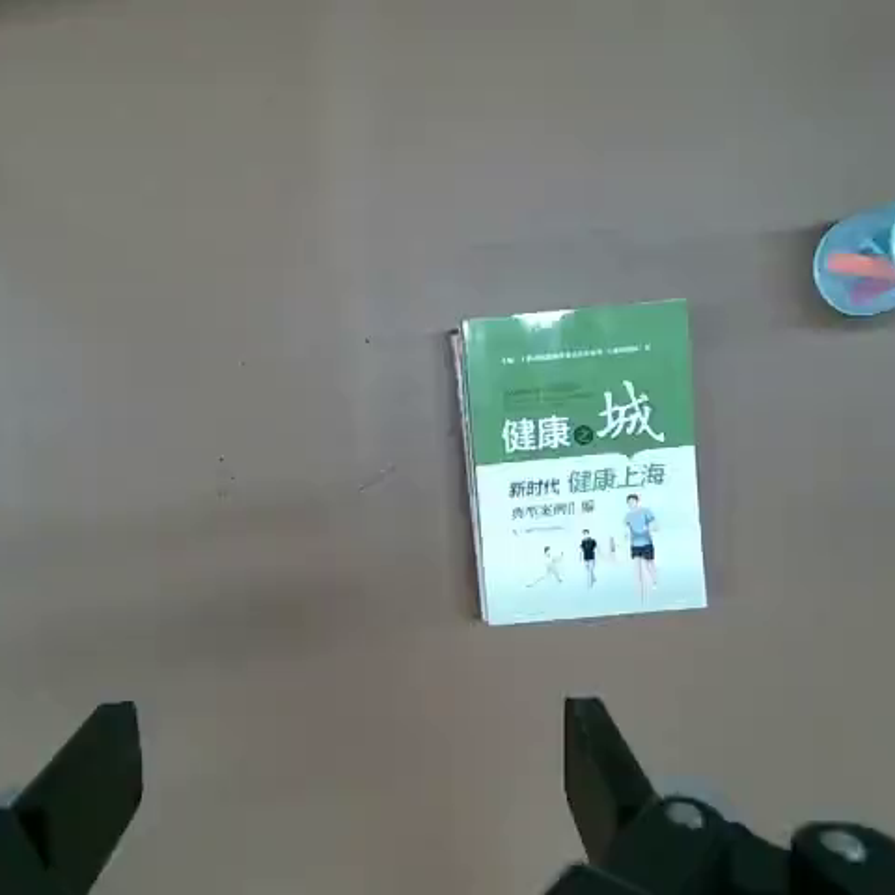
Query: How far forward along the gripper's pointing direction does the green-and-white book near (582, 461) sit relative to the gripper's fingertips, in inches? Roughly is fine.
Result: 16in.
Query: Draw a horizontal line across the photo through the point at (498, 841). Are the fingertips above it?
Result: Yes.
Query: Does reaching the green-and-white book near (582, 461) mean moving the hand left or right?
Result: Right.
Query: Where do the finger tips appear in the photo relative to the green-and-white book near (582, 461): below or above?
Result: Below.
